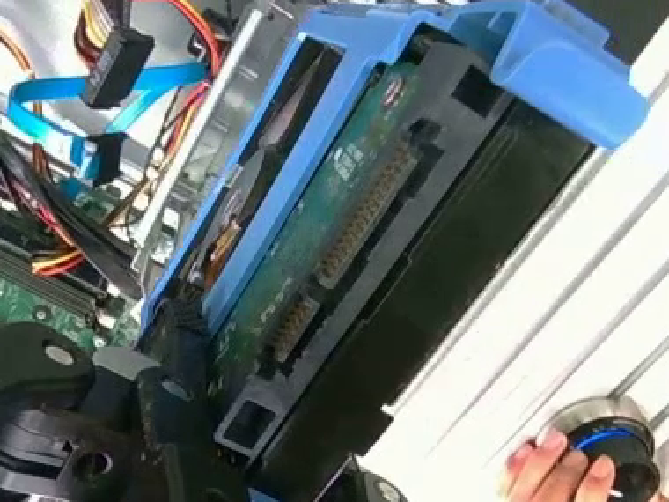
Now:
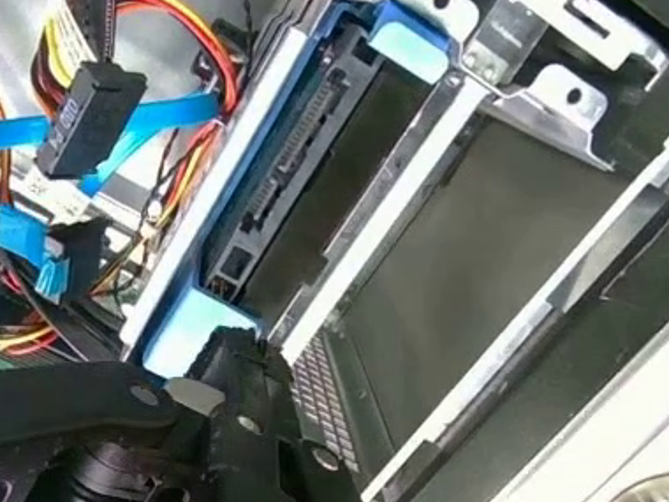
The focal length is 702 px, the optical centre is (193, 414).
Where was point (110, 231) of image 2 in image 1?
[118, 182]
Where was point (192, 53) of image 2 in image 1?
[187, 36]
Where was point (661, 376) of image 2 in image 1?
[582, 310]
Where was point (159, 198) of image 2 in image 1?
[161, 147]
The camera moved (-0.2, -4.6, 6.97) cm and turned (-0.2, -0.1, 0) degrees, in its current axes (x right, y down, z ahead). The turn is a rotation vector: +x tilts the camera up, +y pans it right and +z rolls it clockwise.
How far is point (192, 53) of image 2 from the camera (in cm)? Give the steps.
Same point in image 1: (187, 36)
Lens distortion: small
Without the rotation = (187, 36) rotated by (0.2, 0.1, 0) degrees = (188, 33)
Parallax in y = 33 − 53 = -20 px
Pixels from centre = 33 − 414 = -381 px
Depth = (focal length × move down − pixels from centre × move ahead) ÷ parallax = (702 × (-4.6) − (-381) × 6.97) ÷ (-20) = (-3229.2 − (-2655.57)) ÷ (-20) = -573.63 ÷ (-20) = 28.7 cm
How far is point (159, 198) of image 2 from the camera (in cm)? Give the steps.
Same point in image 1: (161, 147)
Lens distortion: small
Without the rotation = (161, 147) rotated by (0.2, 0.1, 0) degrees = (162, 144)
Parallax in y = 144 − 198 = -54 px
Pixels from centre = 144 − 414 = -270 px
Depth = (focal length × move down − pixels from centre × move ahead) ÷ parallax = (702 × (-4.6) − (-270) × 6.97) ÷ (-54) = (-3229.2 − (-1881.9)) ÷ (-54) = -1347.3 ÷ (-54) = 24.9 cm
